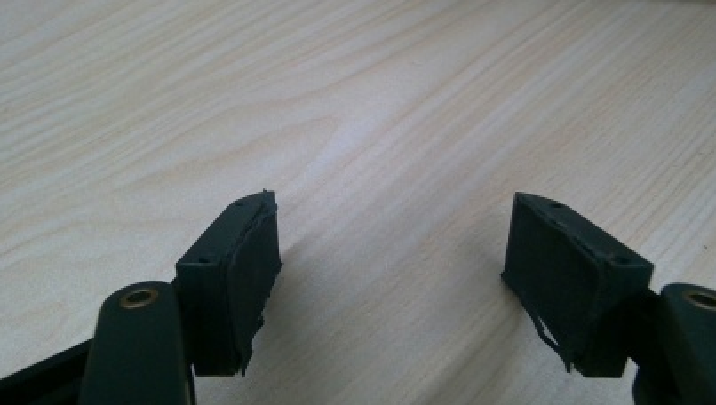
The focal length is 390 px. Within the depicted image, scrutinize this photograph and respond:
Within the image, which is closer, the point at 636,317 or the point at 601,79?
the point at 636,317

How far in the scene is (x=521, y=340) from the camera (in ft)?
0.323

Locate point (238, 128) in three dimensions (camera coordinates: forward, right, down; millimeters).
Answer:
(133, -41, -25)

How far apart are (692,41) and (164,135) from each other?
8.14 inches

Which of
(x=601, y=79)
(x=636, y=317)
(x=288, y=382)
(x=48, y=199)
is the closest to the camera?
(x=636, y=317)

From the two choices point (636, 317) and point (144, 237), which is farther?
point (144, 237)

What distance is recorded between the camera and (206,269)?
6.3cm

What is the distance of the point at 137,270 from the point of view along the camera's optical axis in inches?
4.26

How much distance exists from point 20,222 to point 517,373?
0.147 metres

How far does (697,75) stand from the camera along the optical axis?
14.4 cm

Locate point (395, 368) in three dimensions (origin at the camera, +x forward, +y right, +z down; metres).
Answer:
(0.096, 0.009, 0.041)

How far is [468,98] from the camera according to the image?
13.9cm

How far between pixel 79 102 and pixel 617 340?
173mm

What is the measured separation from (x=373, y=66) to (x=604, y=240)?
0.106 metres

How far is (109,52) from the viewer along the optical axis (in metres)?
0.152

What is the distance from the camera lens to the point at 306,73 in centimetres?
14.6

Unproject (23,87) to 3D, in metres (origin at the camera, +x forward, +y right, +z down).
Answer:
(0.143, -0.123, -0.042)

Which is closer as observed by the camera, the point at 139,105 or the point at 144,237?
the point at 144,237

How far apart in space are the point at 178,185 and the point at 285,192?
3.4 centimetres

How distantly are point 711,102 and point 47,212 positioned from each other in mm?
227

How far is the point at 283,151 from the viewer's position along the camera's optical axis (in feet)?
0.420

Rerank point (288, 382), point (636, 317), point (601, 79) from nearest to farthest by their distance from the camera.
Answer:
point (636, 317)
point (288, 382)
point (601, 79)

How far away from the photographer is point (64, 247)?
0.112 metres
